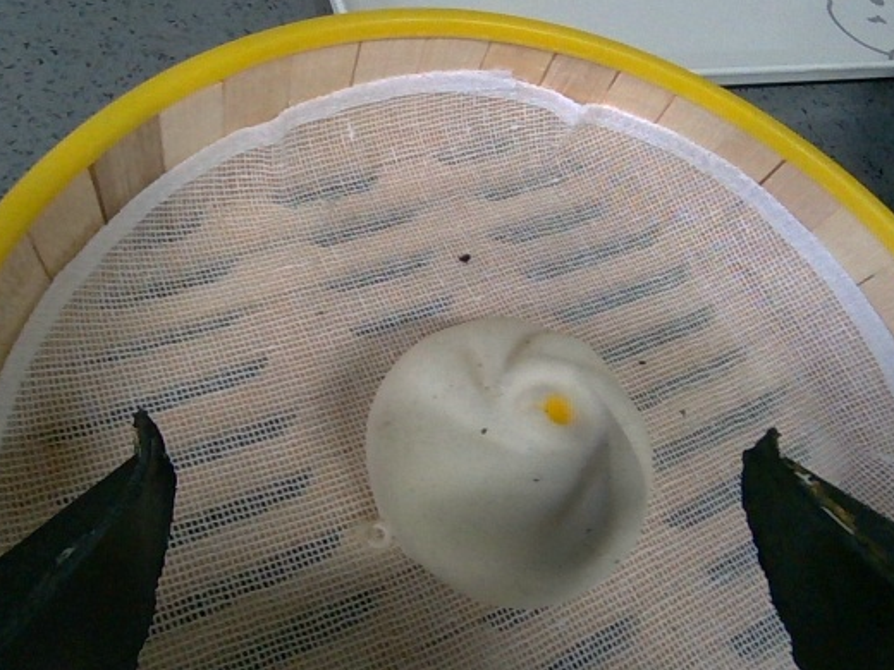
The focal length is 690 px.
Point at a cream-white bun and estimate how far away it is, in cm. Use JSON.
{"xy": [509, 452], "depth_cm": 11.7}
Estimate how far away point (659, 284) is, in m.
0.19
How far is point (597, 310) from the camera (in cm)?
17.8
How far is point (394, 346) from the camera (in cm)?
16.1
